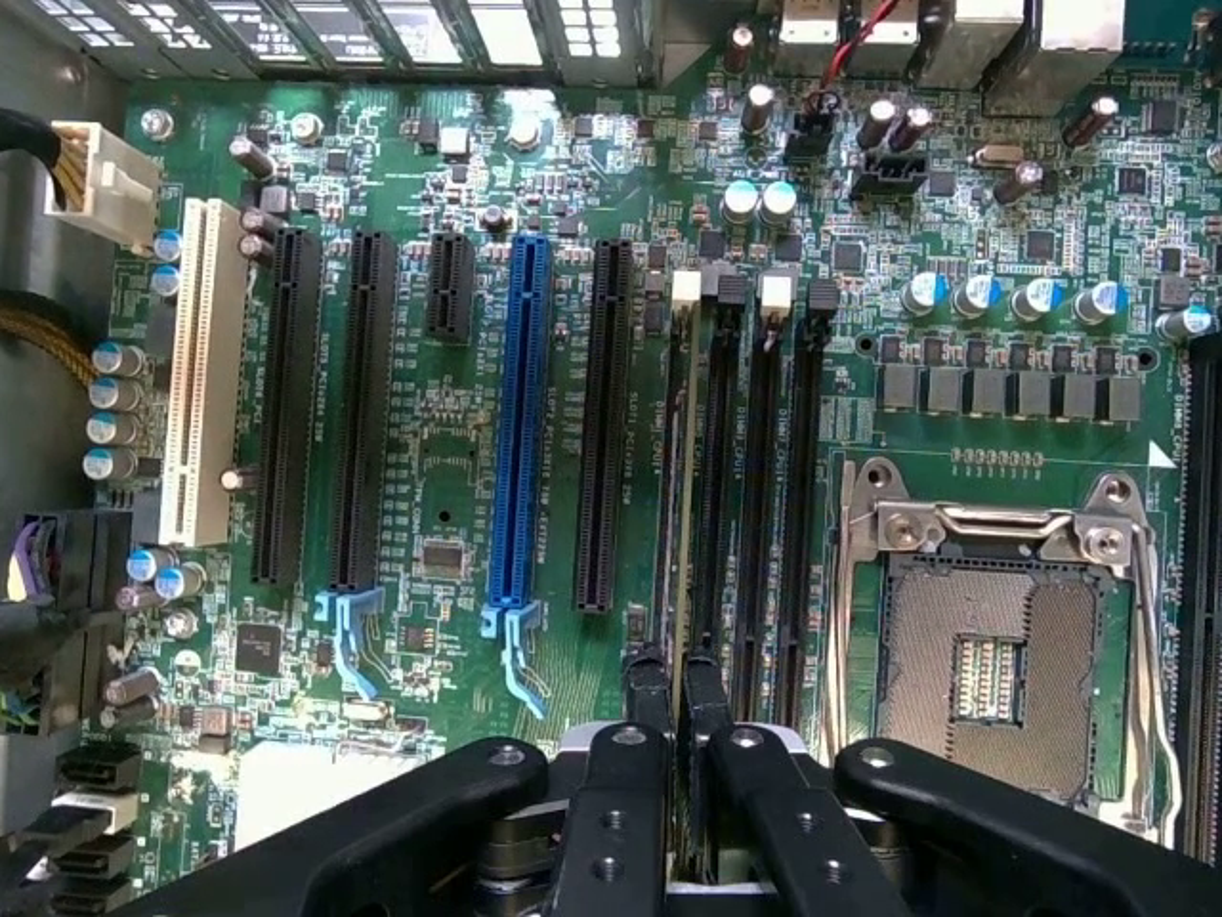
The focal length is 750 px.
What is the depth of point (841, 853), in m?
0.078
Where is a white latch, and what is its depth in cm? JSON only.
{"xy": [688, 289], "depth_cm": 16.9}
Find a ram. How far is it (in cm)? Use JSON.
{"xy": [680, 478], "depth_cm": 18.5}
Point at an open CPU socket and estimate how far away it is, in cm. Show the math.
Position in the image: (986, 661)
Endpoints: (827, 637), (1159, 656)
Size in pixels = √((1159 - 827)² + (656 - 637)²) = 333 px
Real size ≈ 7.8 cm
Depth = focal length × real size / size in pixels = 750 × 7.8 / 333 = 17.6 cm
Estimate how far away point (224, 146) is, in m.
0.198
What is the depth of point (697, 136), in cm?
18.9
